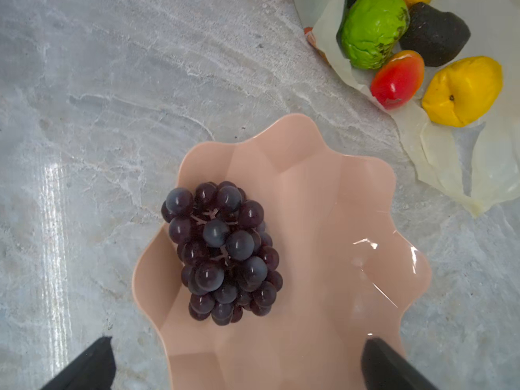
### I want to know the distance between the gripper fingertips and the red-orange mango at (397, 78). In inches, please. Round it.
13 in

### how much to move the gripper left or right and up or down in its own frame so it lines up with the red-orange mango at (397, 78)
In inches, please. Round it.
7 in to the right, 3 in up

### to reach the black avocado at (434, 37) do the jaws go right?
yes

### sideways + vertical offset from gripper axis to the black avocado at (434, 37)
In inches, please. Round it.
9 in to the right, 4 in up

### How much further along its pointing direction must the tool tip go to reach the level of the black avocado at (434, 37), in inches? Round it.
13 in

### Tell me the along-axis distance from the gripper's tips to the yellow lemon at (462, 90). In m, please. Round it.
0.27 m

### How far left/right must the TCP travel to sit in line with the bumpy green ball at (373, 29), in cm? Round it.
14 cm to the right

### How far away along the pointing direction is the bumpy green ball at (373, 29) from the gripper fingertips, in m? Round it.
0.27 m

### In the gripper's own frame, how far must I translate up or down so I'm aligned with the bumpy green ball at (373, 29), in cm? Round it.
12 cm up

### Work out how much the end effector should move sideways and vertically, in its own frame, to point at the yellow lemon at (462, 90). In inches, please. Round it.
10 in to the right, 2 in up

